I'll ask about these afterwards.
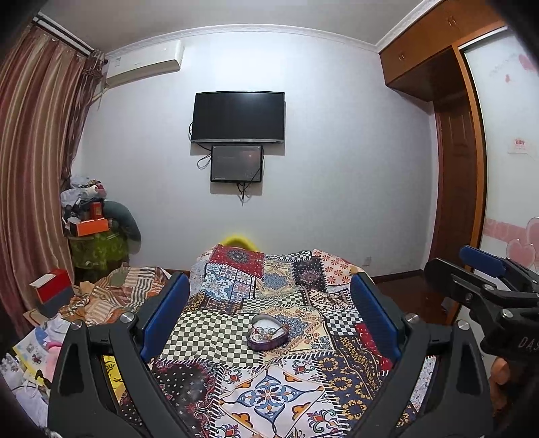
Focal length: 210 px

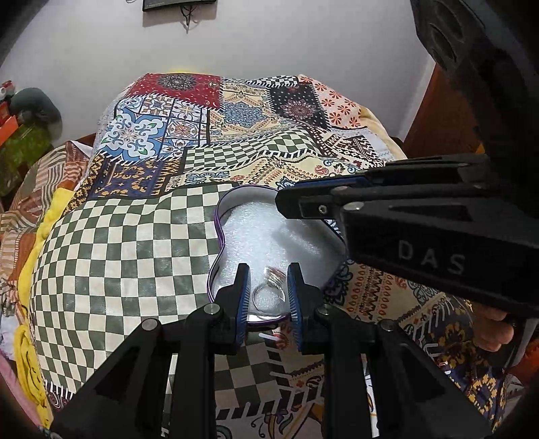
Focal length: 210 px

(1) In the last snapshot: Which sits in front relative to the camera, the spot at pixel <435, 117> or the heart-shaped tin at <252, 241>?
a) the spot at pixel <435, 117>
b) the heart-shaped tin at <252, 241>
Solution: b
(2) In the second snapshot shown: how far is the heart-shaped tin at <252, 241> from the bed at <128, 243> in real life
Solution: 0.1 m
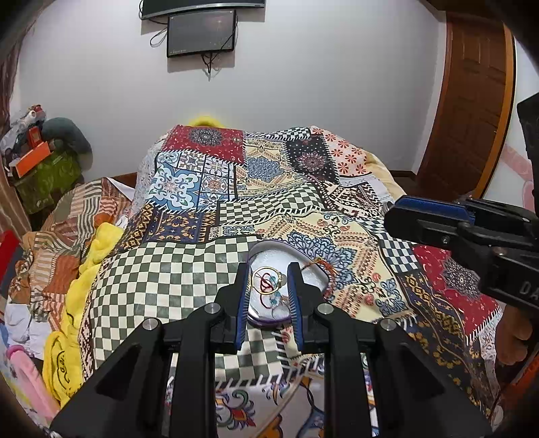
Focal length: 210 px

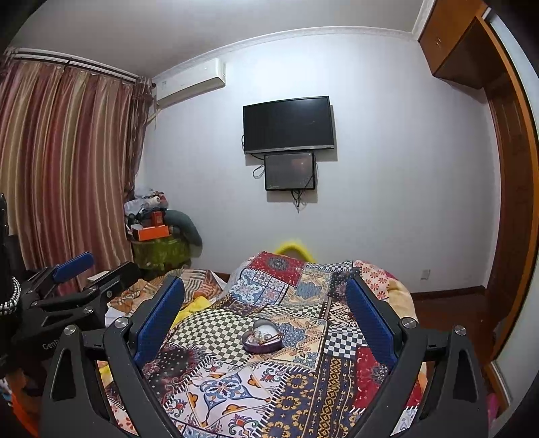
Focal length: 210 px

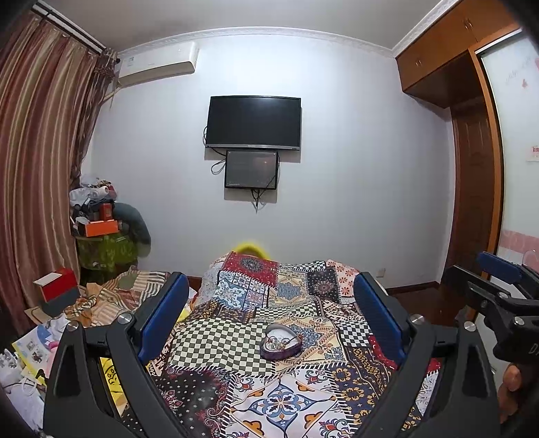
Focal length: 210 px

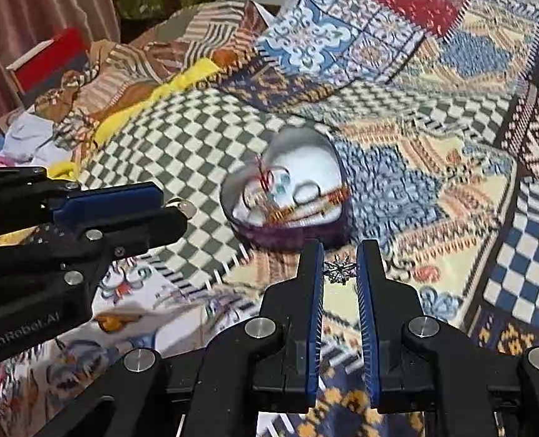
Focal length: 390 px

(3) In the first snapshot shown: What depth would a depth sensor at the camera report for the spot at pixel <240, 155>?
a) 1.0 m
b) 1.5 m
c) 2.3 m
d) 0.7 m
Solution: b
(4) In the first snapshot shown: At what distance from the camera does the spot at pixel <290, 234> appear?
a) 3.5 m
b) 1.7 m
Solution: b
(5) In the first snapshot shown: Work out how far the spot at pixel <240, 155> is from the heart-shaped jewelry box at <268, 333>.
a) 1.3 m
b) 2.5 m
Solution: a
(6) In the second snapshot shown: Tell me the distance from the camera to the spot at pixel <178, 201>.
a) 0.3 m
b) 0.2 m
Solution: b
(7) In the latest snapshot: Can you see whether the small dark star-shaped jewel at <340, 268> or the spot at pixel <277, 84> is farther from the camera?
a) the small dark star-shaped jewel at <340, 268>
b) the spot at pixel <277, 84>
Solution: b
